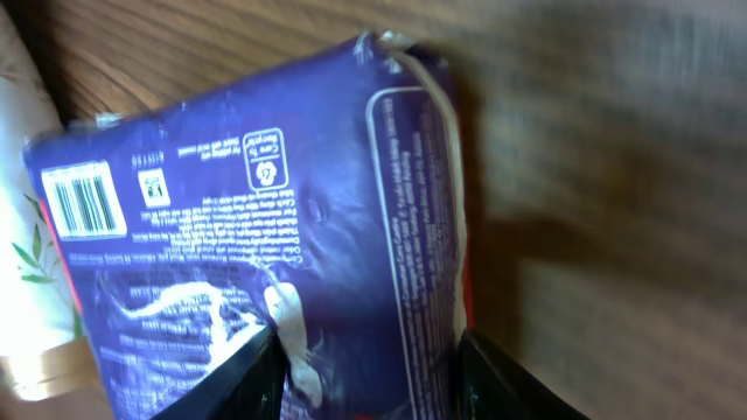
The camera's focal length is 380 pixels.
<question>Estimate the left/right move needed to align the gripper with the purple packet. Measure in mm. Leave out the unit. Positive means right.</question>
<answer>-26</answer>
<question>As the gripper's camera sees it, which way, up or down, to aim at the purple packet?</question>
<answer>up</answer>
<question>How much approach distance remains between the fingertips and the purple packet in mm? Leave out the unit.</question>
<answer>6</answer>
